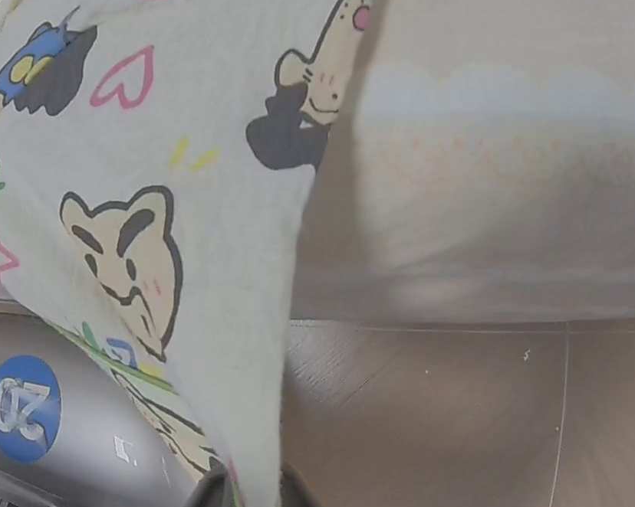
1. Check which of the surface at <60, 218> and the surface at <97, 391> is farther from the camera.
the surface at <97, 391>
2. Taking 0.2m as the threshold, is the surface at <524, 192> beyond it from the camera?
no
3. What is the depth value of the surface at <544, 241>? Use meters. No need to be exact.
roughly 0.12m
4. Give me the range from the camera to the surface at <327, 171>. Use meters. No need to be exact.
roughly 0.11m
